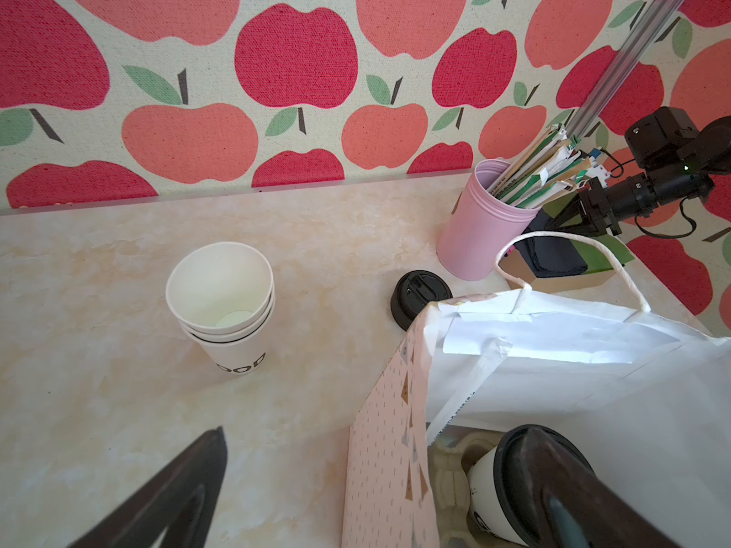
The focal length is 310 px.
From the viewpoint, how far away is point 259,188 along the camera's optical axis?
0.584 meters

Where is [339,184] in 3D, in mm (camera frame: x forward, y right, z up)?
(631, -54, 174)

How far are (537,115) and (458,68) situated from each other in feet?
0.944

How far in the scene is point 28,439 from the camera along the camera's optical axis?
31.1 centimetres

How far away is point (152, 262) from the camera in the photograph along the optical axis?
1.447 ft

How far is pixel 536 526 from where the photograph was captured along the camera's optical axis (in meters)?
0.232

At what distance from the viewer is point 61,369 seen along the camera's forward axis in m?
0.349

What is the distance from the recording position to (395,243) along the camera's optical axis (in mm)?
548

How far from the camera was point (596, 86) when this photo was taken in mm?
710

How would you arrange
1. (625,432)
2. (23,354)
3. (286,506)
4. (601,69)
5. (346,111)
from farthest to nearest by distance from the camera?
(601,69)
(346,111)
(23,354)
(286,506)
(625,432)

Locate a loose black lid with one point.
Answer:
(420,296)

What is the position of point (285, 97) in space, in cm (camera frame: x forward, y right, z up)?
(49.3, -12.9, 26.6)

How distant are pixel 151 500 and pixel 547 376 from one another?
10.12 inches

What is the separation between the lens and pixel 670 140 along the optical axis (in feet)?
1.384

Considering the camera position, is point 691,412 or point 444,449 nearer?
point 691,412

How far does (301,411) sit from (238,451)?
74 mm

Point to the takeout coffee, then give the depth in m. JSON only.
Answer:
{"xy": [494, 478], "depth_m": 0.259}

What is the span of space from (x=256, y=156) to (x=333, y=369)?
0.375m

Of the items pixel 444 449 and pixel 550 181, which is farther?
pixel 550 181
